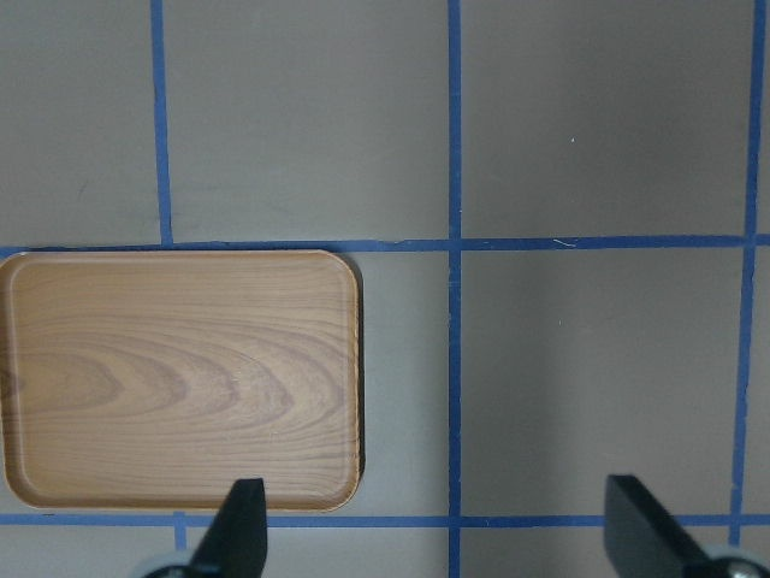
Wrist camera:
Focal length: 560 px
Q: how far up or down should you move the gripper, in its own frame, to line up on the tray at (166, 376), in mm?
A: 52 mm down
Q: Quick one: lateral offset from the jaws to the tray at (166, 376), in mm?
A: 207 mm left
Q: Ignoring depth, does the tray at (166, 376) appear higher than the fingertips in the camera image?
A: Yes
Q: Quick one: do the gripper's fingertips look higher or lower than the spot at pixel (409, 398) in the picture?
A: Lower
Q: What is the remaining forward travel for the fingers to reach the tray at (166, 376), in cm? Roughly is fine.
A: About 32 cm
